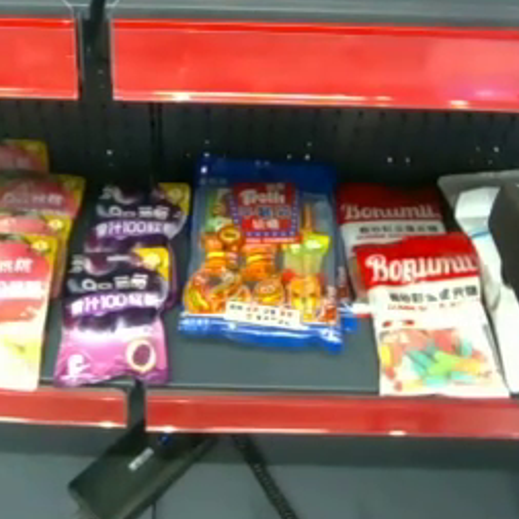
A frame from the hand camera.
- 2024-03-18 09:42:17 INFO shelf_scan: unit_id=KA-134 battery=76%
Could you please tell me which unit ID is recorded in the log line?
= The unit ID recorded in the log line is KA-134.
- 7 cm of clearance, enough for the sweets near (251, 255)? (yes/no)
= no
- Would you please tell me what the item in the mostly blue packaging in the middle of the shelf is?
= A bag of Trolli gummy candy
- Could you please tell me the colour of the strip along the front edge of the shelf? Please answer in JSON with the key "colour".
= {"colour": "red"}
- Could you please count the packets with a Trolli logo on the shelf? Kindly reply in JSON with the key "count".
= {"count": 1}
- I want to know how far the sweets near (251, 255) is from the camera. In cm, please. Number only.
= 70.9
